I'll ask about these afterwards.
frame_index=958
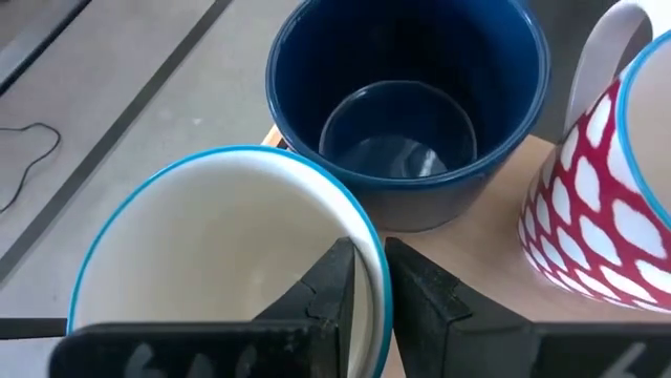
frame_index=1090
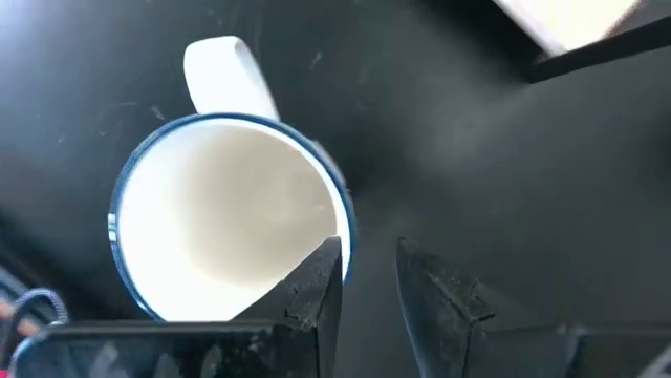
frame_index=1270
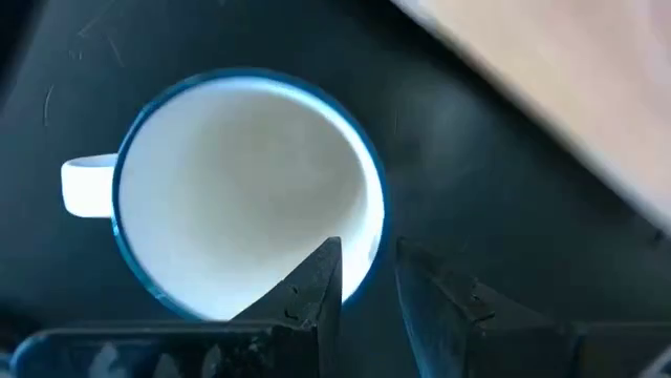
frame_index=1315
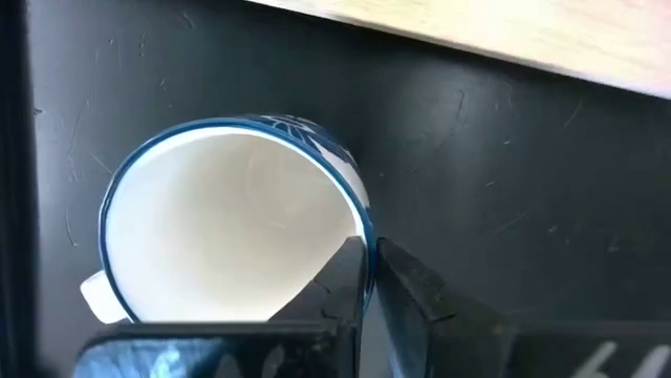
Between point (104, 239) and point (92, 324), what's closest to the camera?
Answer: point (104, 239)
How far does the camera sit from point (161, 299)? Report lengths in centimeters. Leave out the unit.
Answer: 12.0
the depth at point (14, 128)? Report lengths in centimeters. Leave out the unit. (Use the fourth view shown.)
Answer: 21.2
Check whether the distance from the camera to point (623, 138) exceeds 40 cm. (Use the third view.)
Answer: no
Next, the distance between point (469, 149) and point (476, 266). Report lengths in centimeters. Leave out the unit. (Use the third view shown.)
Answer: 7.9
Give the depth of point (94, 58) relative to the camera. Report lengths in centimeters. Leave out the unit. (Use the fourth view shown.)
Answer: 19.7
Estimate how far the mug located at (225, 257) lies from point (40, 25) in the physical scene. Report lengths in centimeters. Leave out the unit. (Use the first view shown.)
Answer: 206.9
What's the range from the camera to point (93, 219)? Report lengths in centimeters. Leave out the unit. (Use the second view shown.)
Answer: 23.3
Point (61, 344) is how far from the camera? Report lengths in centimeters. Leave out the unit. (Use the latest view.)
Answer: 25.9
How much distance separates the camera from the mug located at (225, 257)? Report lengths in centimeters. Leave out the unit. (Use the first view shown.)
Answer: 14.0
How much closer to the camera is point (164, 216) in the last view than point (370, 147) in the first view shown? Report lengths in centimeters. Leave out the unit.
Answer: 7.7
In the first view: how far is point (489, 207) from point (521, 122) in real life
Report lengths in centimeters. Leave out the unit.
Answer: 8.8
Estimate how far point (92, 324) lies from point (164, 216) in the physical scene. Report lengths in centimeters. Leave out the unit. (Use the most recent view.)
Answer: 19.7
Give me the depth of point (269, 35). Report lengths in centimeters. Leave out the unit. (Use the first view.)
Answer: 136.0
